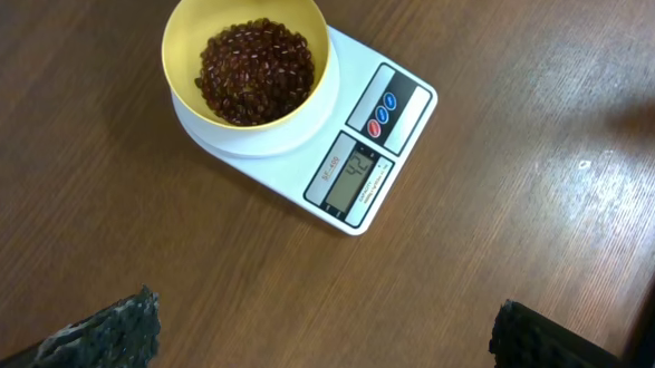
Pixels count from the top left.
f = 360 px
Input: Using depth, how far is the spot at (406, 81) from the spot at (387, 7) (mm)?
Output: 90 millimeters
Input: Estimate the camera's range to the spot at (406, 81). In mm, please.
Output: 326 millimeters
Input: Please determine how far apart the spot at (150, 144) and the spot at (55, 183) are. In mm, please.
Output: 92 millimeters
Input: What is the depth value of the spot at (406, 306) (mm)?
Output: 315 millimeters
Input: I'd like the distance from the camera to the spot at (389, 85). In mm, please.
Output: 324 millimeters
